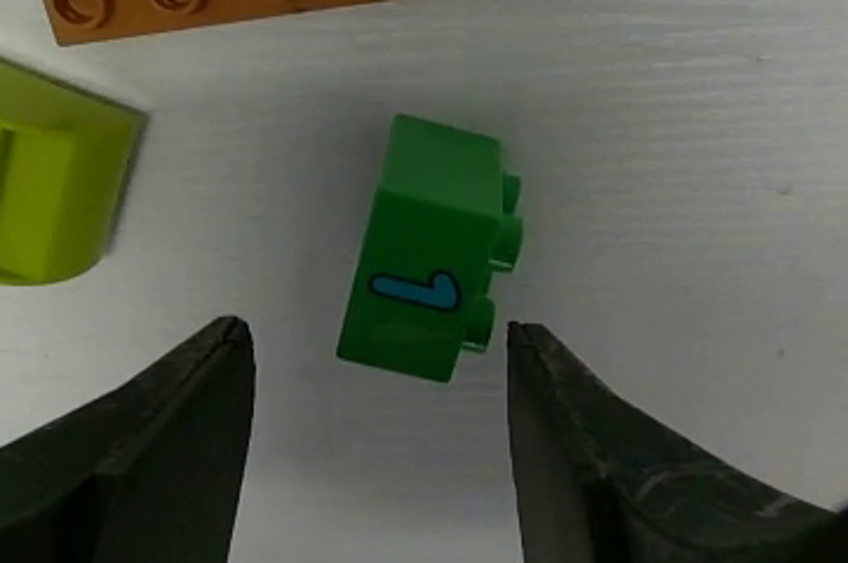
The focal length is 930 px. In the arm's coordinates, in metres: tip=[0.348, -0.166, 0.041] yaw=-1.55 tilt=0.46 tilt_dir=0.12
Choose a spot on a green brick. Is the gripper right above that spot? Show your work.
Green brick: pixel (445, 224)
Where the gripper would land: (376, 342)
Error right in the picture: about 0.011 m
Error up in the picture: about 0.023 m
Picture right, in the arm's axes = (cos(yaw), sin(yaw)) = (cos(-1.55), sin(-1.55)) = (0.021, -1.000)
Picture up, in the arm's axes = (-sin(yaw), cos(yaw)) = (1.000, 0.021)
Move = error right * picture right + error up * picture up = 0.011 * (0.021, -1.000) + 0.023 * (1.000, 0.021) = (0.023, -0.011) m
Goal = tip + move = (0.348, -0.166) + (0.023, -0.011) = (0.371, -0.177) m
Length of the move = sqrt(0.023^2 + (-0.011)^2) = 0.025 m
Lined up (within 0.02 m)? 0.025 >= 0.02, so no
